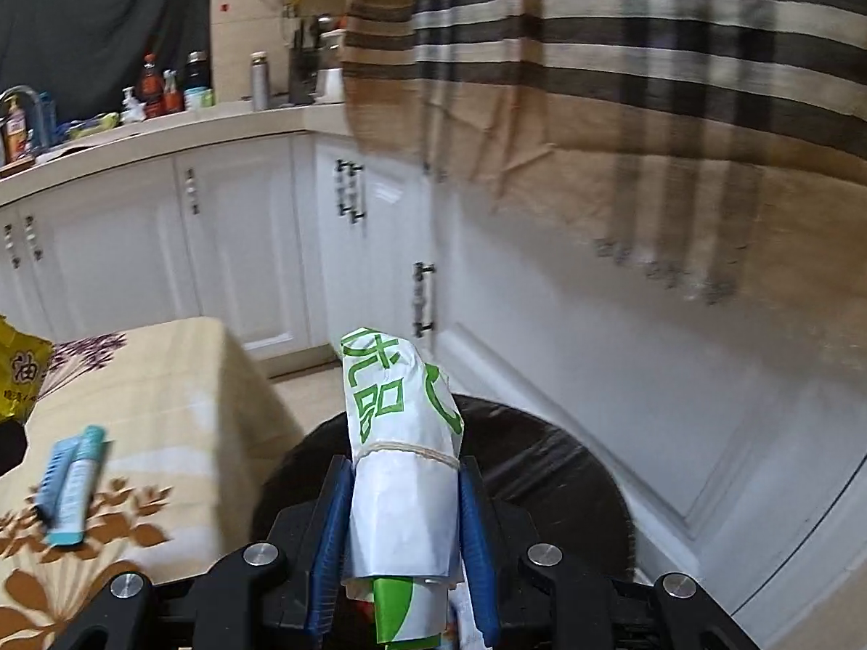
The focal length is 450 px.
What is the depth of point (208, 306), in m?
1.121
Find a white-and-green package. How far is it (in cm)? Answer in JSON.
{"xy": [405, 427], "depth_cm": 11.1}
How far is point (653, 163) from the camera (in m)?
0.223
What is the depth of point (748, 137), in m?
0.163
